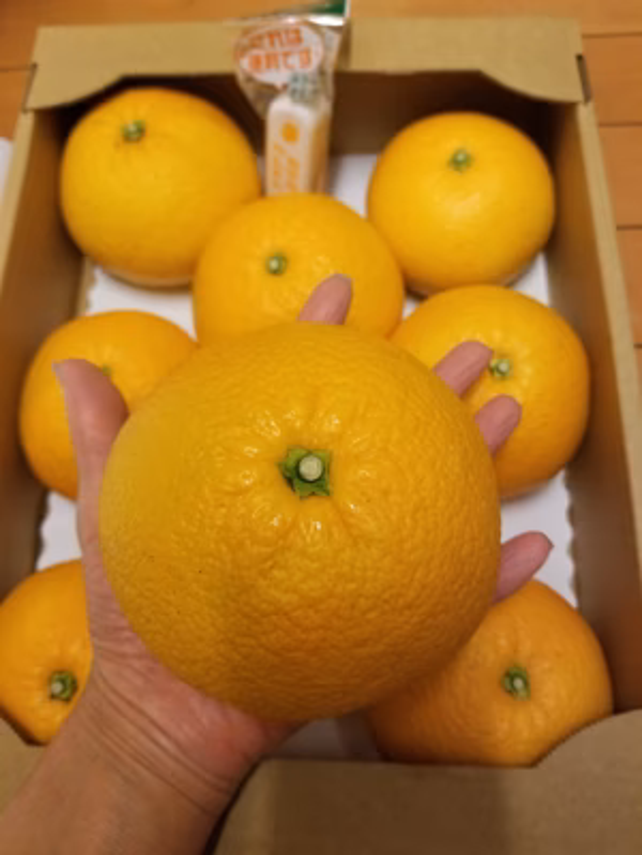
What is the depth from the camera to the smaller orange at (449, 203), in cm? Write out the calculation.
Edges: (366, 204), (555, 203)
Physical size parallel to the image plane ≈ 10.4 cm
Apparent size = √((555 − 366)² + (204 − 203)²) = 189 px
Focal length ≈ 640 px
Depth = focal length × physical size / apparent size = 640 × 10.4 / 189 = 35.2 cm
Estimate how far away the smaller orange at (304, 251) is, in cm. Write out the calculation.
Edges: (193, 283), (403, 283)
Physical size parallel to the image plane ≈ 10.7 cm
Apparent size = 403 − 193 = 210 px
Depth = focal length × physical size / apparent size = 640 × 10.7 / 210 = 32.6 cm
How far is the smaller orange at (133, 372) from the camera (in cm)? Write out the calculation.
Edges: (170, 320), (40, 482)
Physical size parallel to the image plane ≈ 10.1 cm
Apparent size = √((170 − 40)² + (482 − 320)²) = 208 px
Depth = focal length × physical size / apparent size = 640 × 10.1 / 208 = 31.1 cm
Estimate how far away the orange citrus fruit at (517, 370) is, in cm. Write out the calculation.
Edges: (433, 295), (556, 474)
Physical size parallel to the image plane ≈ 10.5 cm
Apparent size = √((556 − 433)² + (474 − 295)²) = 217 px
Depth = focal length × physical size / apparent size = 640 × 10.5 / 217 = 31.0 cm
